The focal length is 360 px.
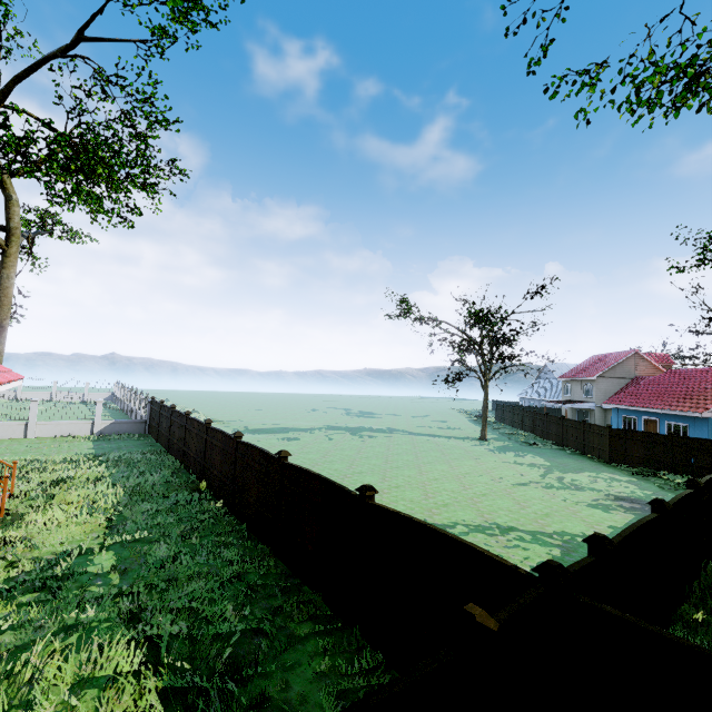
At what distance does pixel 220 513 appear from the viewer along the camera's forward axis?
11.3m

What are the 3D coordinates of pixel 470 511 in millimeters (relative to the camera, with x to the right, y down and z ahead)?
(4127, 5616, 12883)

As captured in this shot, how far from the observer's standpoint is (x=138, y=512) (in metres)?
10.8

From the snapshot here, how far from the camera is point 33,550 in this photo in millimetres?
8477

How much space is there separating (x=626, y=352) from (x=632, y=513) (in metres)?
33.0

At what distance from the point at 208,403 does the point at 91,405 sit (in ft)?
50.1

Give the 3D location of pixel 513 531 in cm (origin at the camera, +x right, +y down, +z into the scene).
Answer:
(499, 556, 1129)

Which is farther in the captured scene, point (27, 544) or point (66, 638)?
point (27, 544)

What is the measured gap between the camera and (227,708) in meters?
4.68

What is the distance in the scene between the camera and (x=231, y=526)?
1028 cm

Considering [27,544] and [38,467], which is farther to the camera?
[38,467]

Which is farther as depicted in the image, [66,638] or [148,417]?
[148,417]

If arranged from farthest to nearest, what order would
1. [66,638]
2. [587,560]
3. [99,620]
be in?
[99,620] → [66,638] → [587,560]

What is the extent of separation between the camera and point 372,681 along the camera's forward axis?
5250 millimetres

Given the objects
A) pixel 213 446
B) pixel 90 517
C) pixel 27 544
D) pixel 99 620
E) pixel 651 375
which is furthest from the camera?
pixel 651 375

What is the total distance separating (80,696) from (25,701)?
2.04 feet

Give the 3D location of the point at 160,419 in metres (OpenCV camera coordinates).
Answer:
(-11.84, 3.88, 21.59)

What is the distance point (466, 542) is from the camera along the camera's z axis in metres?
4.75

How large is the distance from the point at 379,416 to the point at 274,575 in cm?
4122

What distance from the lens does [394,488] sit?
1505cm

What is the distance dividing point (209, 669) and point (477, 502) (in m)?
11.1

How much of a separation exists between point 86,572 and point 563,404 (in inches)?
1695

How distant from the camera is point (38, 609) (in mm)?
6266
